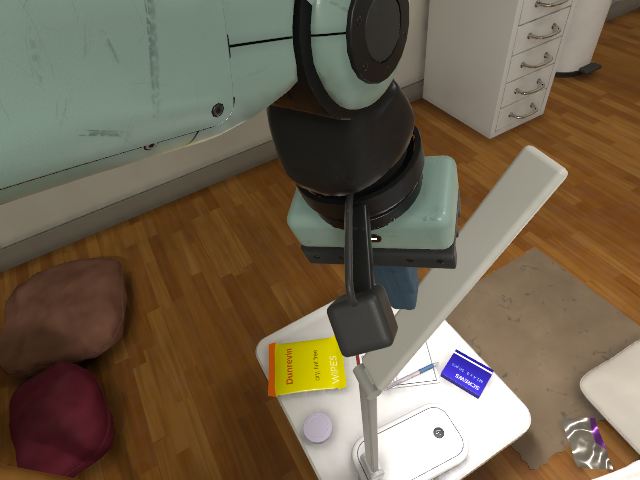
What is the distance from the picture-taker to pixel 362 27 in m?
0.142

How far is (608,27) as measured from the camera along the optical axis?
2.161 meters

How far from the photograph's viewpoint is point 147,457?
974mm

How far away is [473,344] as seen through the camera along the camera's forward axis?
3.521 feet

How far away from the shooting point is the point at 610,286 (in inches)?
45.19

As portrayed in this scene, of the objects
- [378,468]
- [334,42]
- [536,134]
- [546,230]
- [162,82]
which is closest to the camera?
[162,82]

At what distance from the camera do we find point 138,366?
1.135 m

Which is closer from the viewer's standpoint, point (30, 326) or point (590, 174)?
point (30, 326)

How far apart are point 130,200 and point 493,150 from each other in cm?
131.6

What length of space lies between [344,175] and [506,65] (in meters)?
1.490

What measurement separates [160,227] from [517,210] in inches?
53.41

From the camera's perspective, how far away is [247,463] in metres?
0.943

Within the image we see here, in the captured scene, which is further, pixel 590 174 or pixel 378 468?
pixel 590 174

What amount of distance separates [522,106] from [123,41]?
177.8 cm

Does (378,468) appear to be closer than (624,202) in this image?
Yes

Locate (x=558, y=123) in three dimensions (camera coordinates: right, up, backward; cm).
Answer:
(91.8, 44.8, -166.2)

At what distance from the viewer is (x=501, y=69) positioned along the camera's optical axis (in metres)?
1.451

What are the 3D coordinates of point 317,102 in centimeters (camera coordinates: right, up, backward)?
(-0.1, 4.9, -15.3)

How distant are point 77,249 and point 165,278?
1.248 ft

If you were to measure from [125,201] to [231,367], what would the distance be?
751 mm

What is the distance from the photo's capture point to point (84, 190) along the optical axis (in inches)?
55.60

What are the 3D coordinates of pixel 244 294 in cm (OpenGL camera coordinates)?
(-22.0, -15.9, -126.0)

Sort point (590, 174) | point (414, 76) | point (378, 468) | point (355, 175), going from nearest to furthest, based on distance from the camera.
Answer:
point (355, 175) < point (378, 468) < point (590, 174) < point (414, 76)
